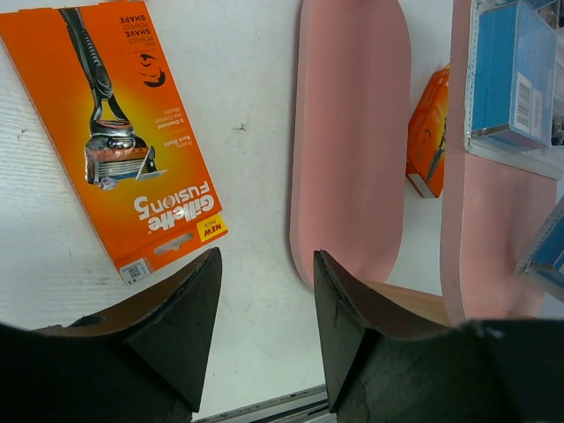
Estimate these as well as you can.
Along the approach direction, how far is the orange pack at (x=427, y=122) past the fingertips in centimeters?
about 33.9 centimetres
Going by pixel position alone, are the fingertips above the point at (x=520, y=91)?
no
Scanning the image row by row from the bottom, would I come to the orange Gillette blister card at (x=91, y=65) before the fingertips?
no
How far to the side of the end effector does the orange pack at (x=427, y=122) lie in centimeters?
21.2 centimetres to the right
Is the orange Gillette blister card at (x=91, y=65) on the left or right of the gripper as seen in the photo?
left
